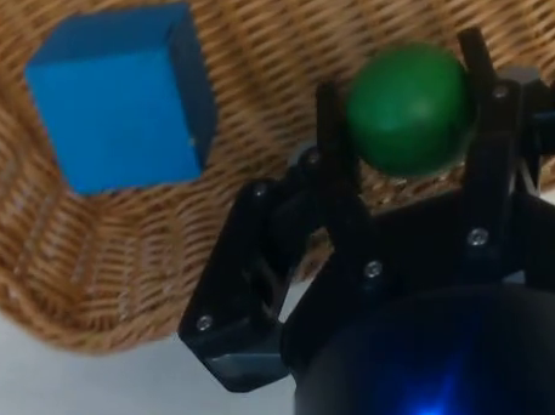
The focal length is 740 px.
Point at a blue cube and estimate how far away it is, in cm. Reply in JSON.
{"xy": [118, 79], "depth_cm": 24.7}
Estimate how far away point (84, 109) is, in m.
0.253
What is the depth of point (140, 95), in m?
0.250
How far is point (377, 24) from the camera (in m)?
0.294
